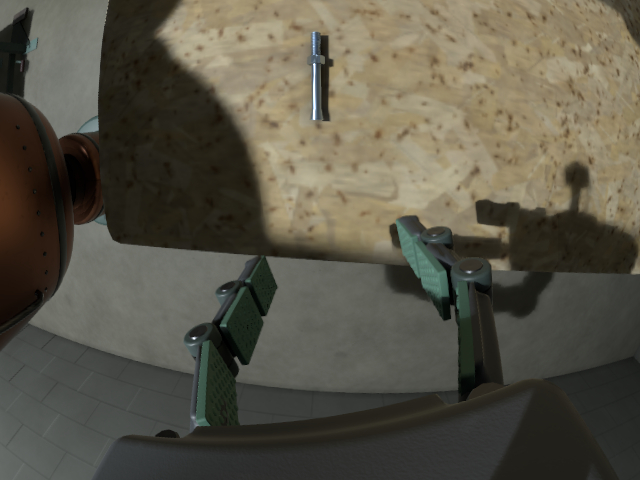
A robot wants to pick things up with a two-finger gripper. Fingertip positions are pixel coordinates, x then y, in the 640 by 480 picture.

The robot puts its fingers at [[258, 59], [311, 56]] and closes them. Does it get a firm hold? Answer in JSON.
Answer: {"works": false, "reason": "finger_hits_object"}

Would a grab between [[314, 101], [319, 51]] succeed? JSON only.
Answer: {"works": false, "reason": "too_narrow"}

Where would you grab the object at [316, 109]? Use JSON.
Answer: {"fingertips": [[299, 76], [334, 76]]}

